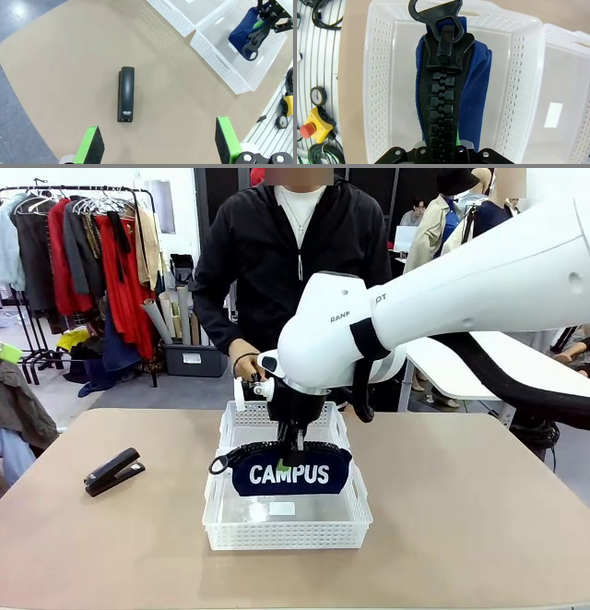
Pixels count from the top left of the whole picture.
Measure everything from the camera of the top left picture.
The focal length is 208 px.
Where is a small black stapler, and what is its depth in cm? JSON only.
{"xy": [126, 95], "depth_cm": 42.1}
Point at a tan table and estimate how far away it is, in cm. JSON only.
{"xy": [57, 60], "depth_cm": 47.5}
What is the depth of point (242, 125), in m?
0.491
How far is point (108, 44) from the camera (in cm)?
51.4
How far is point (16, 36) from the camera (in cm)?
47.7
